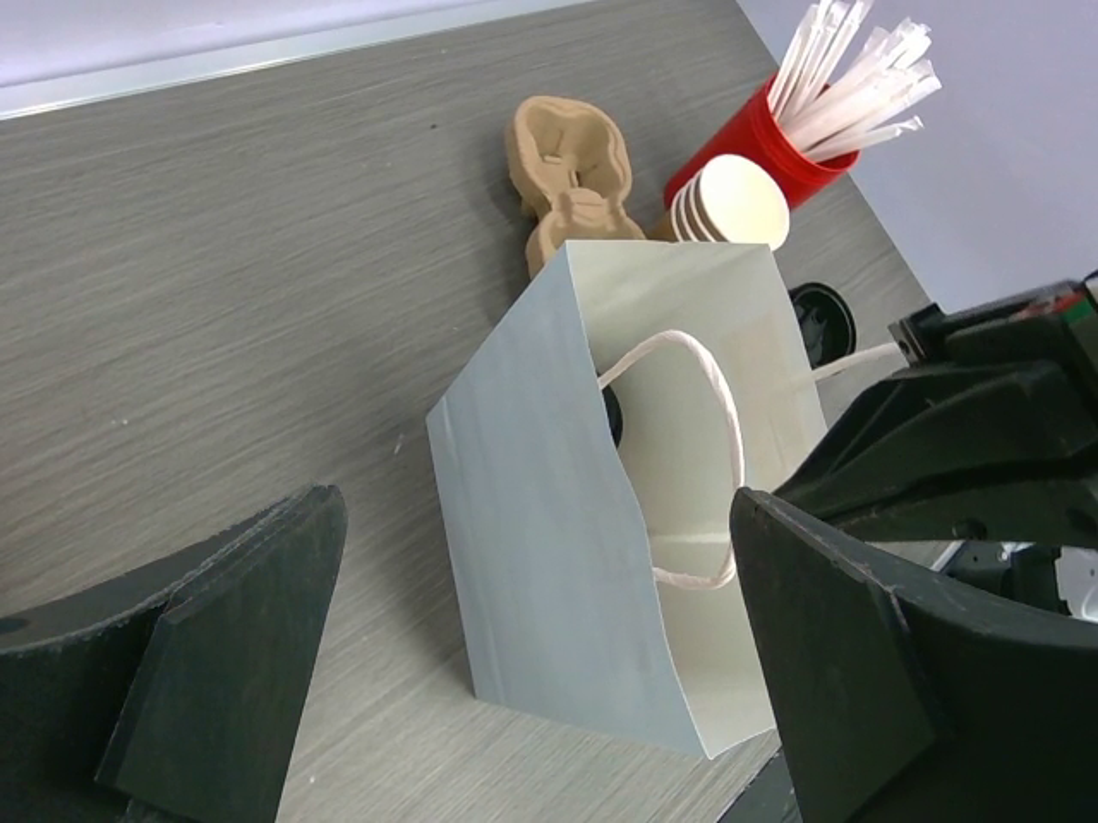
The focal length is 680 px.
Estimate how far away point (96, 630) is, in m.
0.070
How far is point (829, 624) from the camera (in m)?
0.099
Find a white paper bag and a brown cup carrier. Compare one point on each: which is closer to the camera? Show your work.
White paper bag: at (561, 518), depth ≈ 31.5 cm
Brown cup carrier: at (570, 170), depth ≈ 61.8 cm
Depths: 31.5 < 61.8
Closer: white paper bag
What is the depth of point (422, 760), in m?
0.446
